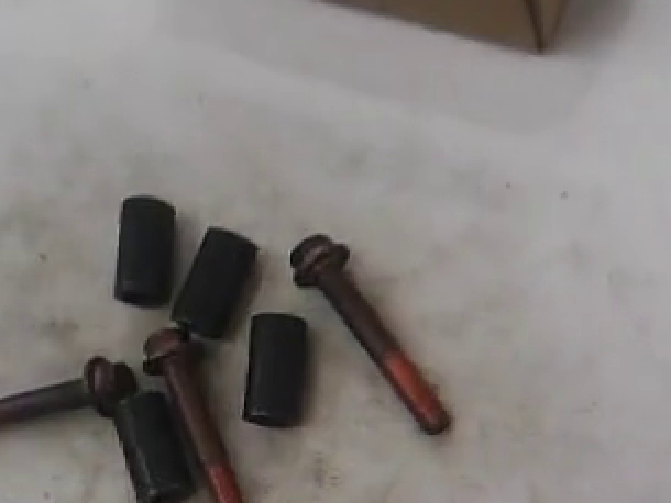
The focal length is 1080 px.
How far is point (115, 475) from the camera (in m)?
0.350
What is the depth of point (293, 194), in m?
0.362
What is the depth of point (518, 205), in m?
0.342
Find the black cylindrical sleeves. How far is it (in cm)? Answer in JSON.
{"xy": [273, 365], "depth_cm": 33.1}
